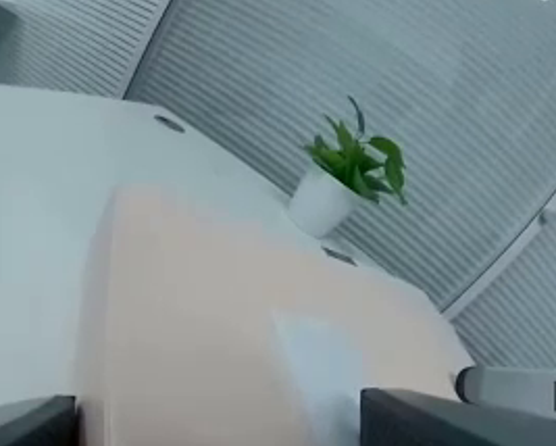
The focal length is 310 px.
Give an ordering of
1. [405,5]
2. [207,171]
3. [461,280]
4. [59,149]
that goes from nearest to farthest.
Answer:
[59,149]
[207,171]
[405,5]
[461,280]

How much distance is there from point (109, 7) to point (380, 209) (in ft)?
3.227

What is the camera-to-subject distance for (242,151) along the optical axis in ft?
2.700

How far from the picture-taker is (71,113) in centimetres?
35.8

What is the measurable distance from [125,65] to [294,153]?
0.565 metres

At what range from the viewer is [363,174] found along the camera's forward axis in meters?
0.503

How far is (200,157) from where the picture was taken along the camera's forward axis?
516 mm

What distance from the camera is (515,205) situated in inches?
27.81

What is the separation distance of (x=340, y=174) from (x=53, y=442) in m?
0.458

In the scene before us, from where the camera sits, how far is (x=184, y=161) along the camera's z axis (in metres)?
0.455

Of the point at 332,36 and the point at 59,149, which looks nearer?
the point at 59,149

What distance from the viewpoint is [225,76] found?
30.76 inches

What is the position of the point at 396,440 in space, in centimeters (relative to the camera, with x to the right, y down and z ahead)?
(3.2, 5.5, 6.9)

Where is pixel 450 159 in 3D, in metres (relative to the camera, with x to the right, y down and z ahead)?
(0.414, -0.153, 0.721)

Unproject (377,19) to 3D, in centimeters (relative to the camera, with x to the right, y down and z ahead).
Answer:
(24.5, -47.6, 67.7)

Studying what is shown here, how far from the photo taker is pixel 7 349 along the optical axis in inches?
4.31

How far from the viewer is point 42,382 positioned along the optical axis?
0.361ft

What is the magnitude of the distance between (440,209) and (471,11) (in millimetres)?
477

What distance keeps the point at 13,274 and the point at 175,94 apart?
789 mm

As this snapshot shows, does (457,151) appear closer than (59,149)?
No

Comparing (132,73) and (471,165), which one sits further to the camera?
(132,73)

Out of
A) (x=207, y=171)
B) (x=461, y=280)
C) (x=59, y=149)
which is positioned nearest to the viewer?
(x=59, y=149)

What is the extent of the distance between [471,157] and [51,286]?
0.838 meters
